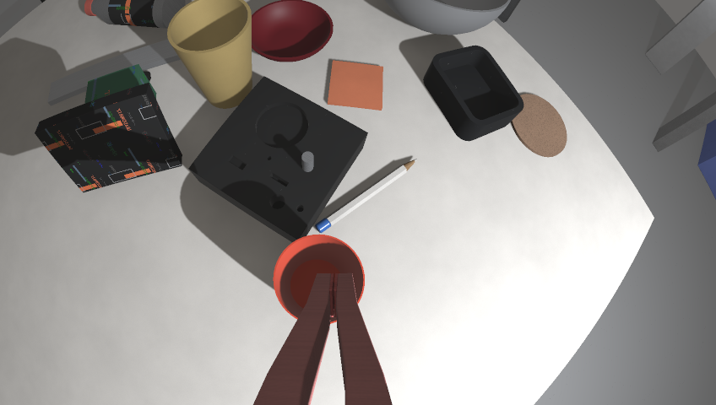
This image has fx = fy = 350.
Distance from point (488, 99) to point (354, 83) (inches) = 6.3
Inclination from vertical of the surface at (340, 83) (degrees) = 90
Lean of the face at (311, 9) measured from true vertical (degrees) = 30
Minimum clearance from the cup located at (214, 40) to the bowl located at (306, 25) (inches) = 0.5
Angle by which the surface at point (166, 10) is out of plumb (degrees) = 1
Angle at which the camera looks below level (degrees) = 72
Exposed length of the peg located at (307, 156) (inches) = 0.8
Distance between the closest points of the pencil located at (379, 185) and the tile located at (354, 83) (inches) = 2.6
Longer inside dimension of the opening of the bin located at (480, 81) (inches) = 3.3
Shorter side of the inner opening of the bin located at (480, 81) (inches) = 2.8
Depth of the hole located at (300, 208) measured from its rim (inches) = 0.4
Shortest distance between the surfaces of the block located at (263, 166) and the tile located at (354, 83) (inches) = 1.0
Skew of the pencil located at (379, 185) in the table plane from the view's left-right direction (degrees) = 38
